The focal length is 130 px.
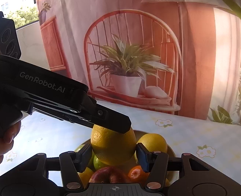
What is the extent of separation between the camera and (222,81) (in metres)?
0.343

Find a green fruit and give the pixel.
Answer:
[98, 162]

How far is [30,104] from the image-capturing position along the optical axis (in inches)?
4.41

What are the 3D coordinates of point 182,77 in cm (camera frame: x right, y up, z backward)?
(20.2, 7.0, -41.0)

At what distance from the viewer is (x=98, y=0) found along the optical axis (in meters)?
0.412

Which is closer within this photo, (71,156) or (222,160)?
(71,156)

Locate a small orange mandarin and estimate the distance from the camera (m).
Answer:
[136,174], 0.162 m

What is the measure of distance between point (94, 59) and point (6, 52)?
0.456 m

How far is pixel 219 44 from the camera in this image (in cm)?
30.1

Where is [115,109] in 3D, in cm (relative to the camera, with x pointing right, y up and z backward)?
(-1.7, -3.6, -42.8)

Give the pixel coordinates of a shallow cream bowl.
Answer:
(170, 148)

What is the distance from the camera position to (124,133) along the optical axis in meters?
0.123

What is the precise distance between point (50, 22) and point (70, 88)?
70.1 cm

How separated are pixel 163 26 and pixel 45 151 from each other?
0.478m

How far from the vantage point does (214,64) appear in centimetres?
33.7

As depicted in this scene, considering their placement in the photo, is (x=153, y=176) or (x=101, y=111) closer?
(x=153, y=176)

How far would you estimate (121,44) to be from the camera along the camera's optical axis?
1.522 feet

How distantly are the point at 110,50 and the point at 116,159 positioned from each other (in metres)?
0.449

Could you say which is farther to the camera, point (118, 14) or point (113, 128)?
point (118, 14)

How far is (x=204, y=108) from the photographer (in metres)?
0.416
